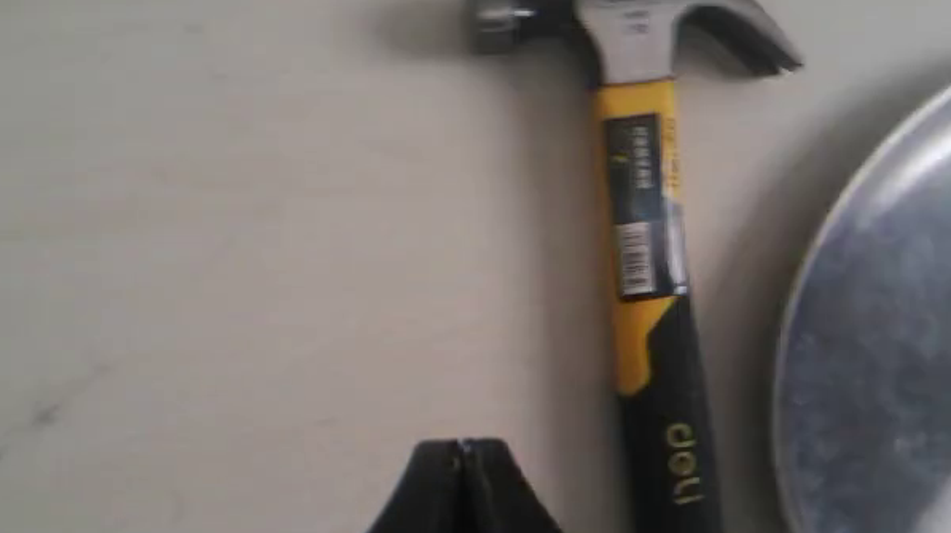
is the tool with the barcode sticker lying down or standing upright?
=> it's lying down flat on the surface.
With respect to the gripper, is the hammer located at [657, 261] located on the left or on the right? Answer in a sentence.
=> Relative to the end effector, the hammer located at [657, 261] falls on the right.
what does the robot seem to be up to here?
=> probably handling items on a table
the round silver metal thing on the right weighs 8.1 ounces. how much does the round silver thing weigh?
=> it weighs 8.1 ounces.
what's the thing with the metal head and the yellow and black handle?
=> a claw hammer
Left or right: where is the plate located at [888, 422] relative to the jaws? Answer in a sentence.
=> Horizontally, the plate located at [888, 422] is offset from the gripper to the right.
